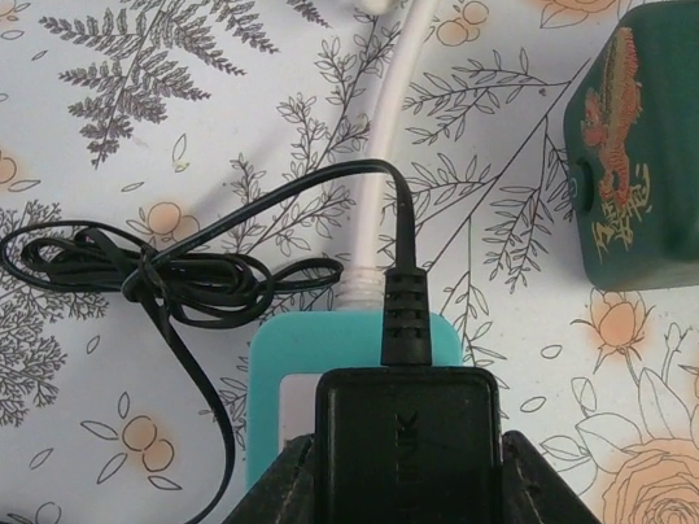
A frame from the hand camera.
Along the camera's viewing axis, pixel (358,296) is 15.6 centimetres out.
The 3D distance between pixel (602,474) and pixel (173,518) comes to 11.6 centimetres.
Pixel (436,400) lies at roughly 7.7 centimetres from the camera.
Along the camera's viewing axis, pixel (331,169) is 15.7 centimetres out.
Taking depth into account, pixel (361,288) and pixel (331,169) are 3.4 centimetres apart.
